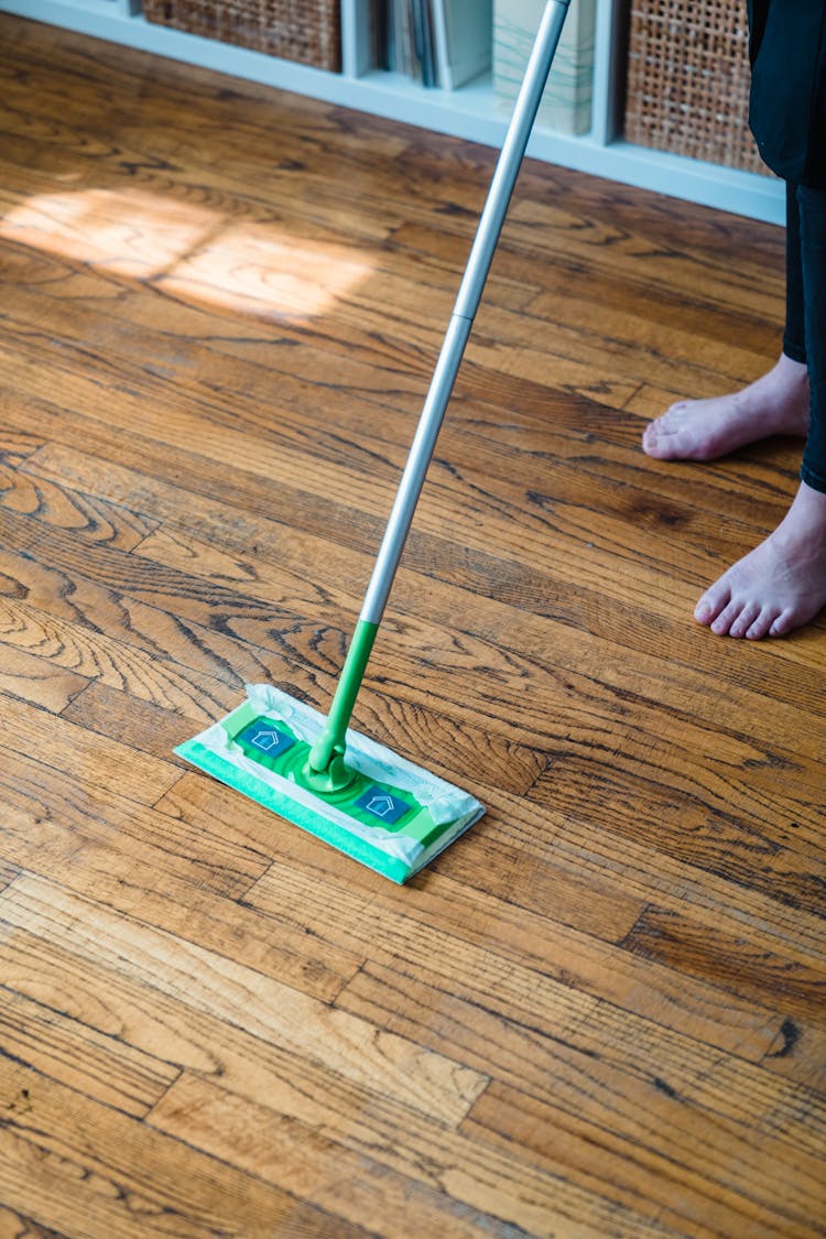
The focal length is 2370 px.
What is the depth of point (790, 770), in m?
2.25
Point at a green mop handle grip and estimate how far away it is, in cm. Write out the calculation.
Pixel: (345, 697)
Edges: (319, 771), (369, 623)
Size in the image = √((369 - 319)² + (771 - 623)²) = 156 px
Real size ≈ 14.1 cm
Distance = focal length × real size / size in the image = 2370 × 14.1 / 156 = 214.2 cm
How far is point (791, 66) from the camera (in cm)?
209.3
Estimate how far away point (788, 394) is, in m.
2.58
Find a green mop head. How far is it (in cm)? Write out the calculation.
Pixel: (346, 815)
Edges: (207, 729), (455, 838)
Size in the image = √((455 - 207)² + (838 - 729)²) = 271 px
Real size ≈ 25.0 cm
Distance = focal length × real size / size in the image = 2370 × 25.0 / 271 = 218.6 cm
